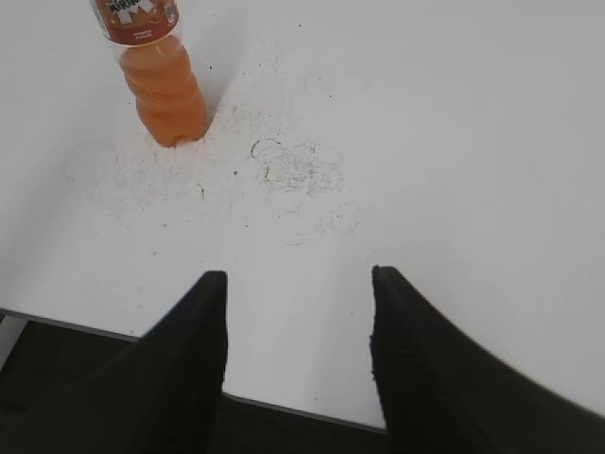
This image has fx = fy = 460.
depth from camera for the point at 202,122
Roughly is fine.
17 inches

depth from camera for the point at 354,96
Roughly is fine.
18 inches

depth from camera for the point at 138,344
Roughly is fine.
3 inches

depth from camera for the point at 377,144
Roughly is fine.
17 inches

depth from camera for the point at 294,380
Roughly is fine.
12 inches

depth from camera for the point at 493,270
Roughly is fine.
14 inches

